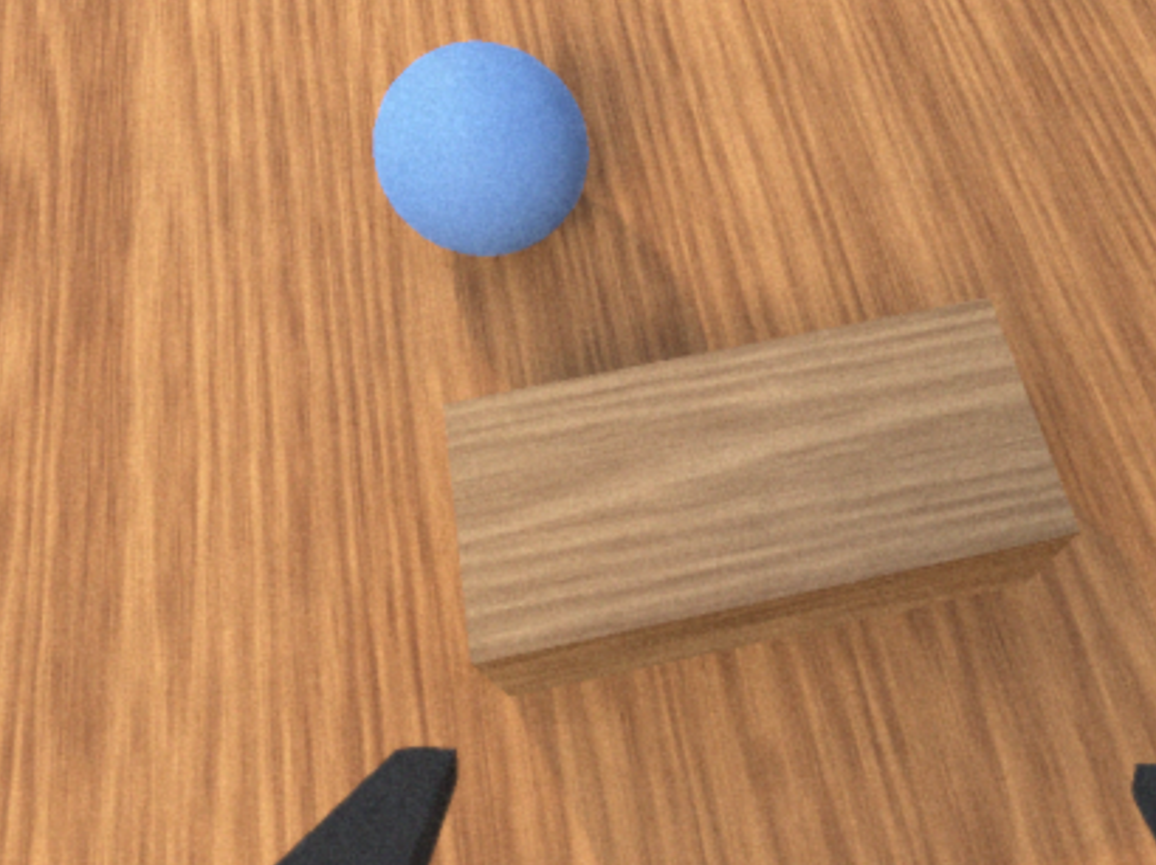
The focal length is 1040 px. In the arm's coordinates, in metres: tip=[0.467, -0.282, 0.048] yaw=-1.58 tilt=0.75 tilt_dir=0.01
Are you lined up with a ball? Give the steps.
Ball: pixel (480, 147)
Going straight down, the gripper lands at: (769, 806)
Error right in the image ≈ -0.053 m
Error up in the image ≈ 0.109 m
Image right, in the arm's axes = (cos(yaw), sin(yaw)) = (cos(-1.58), sin(-1.58)) = (-0.009, -1.000)
Image up, in the arm's axes = (-sin(yaw), cos(yaw)) = (1.000, -0.009)
Move = error right · image right + error up · image up = -0.053 · (-0.009, -1.000) + 0.109 · (1.000, -0.009) = (0.109, 0.052) m
Goal = tip + move = (0.467, -0.282) + (0.109, 0.052) = (0.576, -0.230) m
Distance to move = √(0.109² + 0.052²) = 0.121 m
Lined up (within 0.02 m)? 0.121 ≥ 0.02, so no
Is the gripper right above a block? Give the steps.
Block: pixel (748, 497)
Going straight down, the gripper lands at: (769, 806)
Error right in the image ≈ -0.004 m
Error up in the image ≈ 0.044 m
Image right, in the arm's axes = (cos(yaw), sin(yaw)) = (cos(-1.58), sin(-1.58)) = (-0.009, -1.000)
Image up, in the arm's axes = (-sin(yaw), cos(yaw)) = (1.000, -0.009)
Move = error right · image right + error up · image up = -0.004 · (-0.009, -1.000) + 0.044 · (1.000, -0.009) = (0.044, 0.004) m
Goal = tip + move = (0.467, -0.282) + (0.044, 0.004) = (0.511, -0.278) m
Distance to move = √(0.044² + 0.004²) = 0.044 m
Lined up (within 0.02 m)? 0.044 ≥ 0.02, so no
